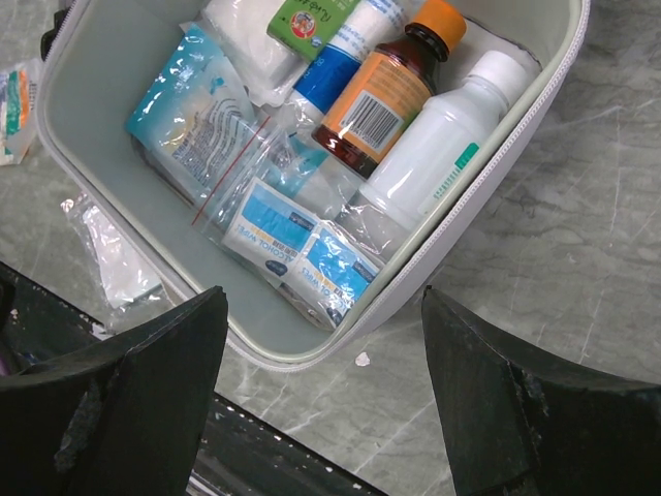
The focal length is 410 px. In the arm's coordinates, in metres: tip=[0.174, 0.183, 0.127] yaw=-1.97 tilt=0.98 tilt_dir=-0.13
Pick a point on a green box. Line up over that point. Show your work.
Green box: at (304, 25)
Spot straight below the gripper: (358, 290)
Error right in the picture: about -0.047 m
Error up in the picture: about 0.157 m
Picture right, in the arm's axes = (cos(yaw), sin(yaw)) = (cos(-1.97), sin(-1.97)) = (-0.389, -0.921)
Picture up, in the arm's axes = (-sin(yaw), cos(yaw)) = (0.921, -0.389)
Move = error right * picture right + error up * picture up = -0.047 * (-0.389, -0.921) + 0.157 * (0.921, -0.389) = (0.163, -0.018) m
Target = tip + move = (0.174, 0.183) + (0.163, -0.018) = (0.337, 0.165) m
Length of the move = sqrt(0.163^2 + (-0.018)^2) = 0.164 m
Lined up to begin with (within 0.02 m)? 0.164 >= 0.02, so no
